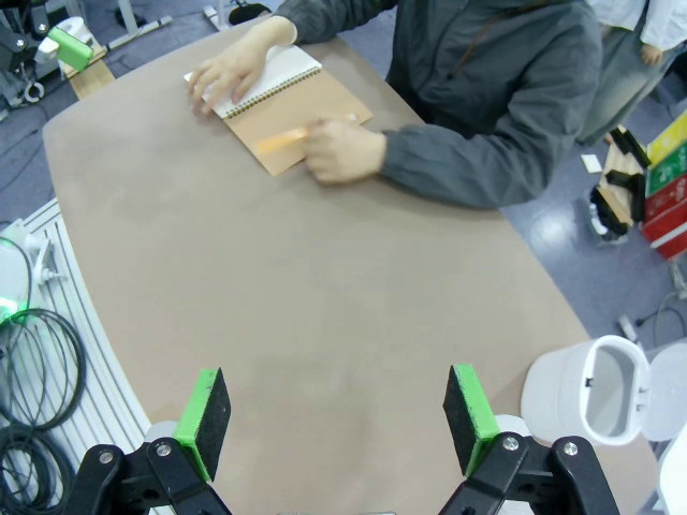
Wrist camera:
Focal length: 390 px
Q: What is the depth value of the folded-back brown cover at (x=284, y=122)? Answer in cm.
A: The camera is 59.4 cm from the folded-back brown cover at (x=284, y=122).
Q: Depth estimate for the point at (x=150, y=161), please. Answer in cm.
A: It's 54.8 cm away.
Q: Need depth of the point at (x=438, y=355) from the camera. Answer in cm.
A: That's 49.9 cm.
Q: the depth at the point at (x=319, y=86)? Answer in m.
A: Somewhere near 0.630 m.
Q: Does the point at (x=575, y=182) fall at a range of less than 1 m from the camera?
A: no
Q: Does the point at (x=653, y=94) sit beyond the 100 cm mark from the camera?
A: yes
